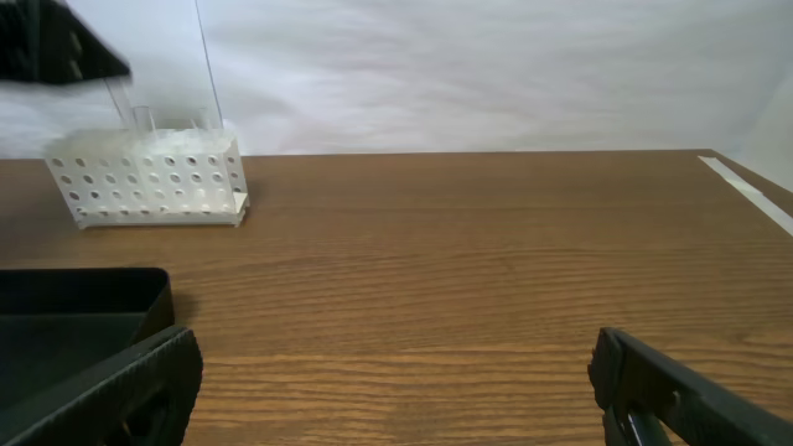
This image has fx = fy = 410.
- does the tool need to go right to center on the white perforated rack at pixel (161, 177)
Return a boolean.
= False
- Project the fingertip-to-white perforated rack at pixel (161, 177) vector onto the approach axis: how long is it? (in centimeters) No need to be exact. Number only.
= 30
